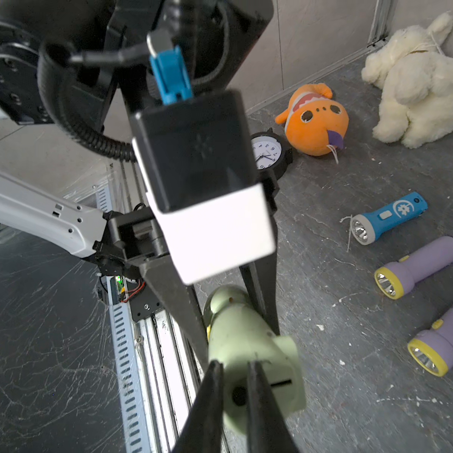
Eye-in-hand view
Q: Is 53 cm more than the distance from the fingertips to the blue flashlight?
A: yes
